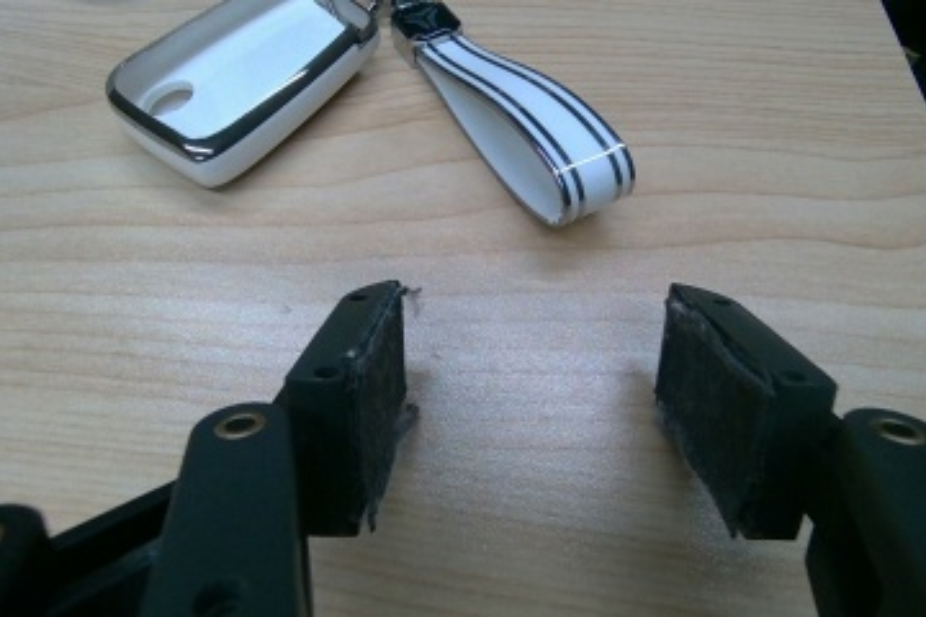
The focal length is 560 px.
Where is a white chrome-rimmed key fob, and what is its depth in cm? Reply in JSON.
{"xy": [225, 83], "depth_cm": 13.2}
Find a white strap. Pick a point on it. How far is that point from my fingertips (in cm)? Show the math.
Where the fingertips would meet: pixel (532, 340), depth ≈ 11.2 cm
White strap: pixel (554, 152), depth ≈ 11.4 cm
Forward = object depth - fingertip depth = 11.4 - 11.2 = 0.2 cm
Right of the fingertips ≈ 0.5 cm
Down from the fingertips ≈ -3.8 cm
Distance = sqrt(forward^2 + right^2 + down^2) = sqrt(0.2^2 + 0.5^2 + (-3.8)^2) = 3.8 cm
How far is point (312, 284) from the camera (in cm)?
12.1
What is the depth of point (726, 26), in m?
0.167
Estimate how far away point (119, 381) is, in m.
0.109
